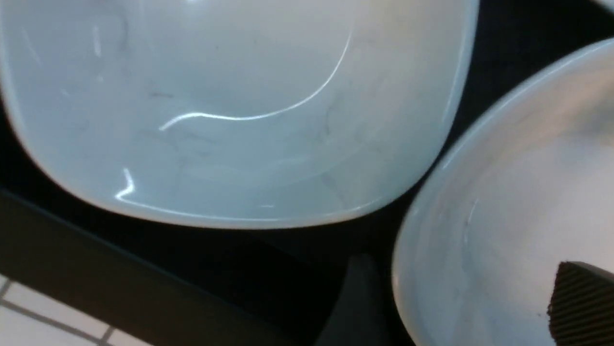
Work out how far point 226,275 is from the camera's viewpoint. 146mm.
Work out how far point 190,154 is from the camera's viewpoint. 140mm.
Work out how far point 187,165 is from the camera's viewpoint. 138mm.
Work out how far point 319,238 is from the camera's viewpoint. 161mm.
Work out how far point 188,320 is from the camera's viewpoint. 134mm.
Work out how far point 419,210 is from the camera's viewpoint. 128mm.
